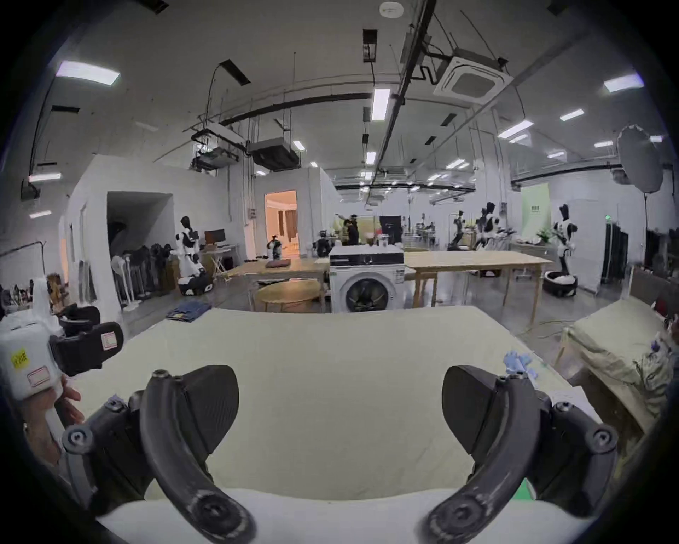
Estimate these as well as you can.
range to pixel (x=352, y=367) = 0.67m
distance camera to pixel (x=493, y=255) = 1.78m
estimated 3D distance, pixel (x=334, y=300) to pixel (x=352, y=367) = 0.95m
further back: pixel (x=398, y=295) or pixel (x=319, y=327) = pixel (x=398, y=295)
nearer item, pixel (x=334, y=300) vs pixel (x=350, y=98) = pixel (x=334, y=300)
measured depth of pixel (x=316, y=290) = 2.01m
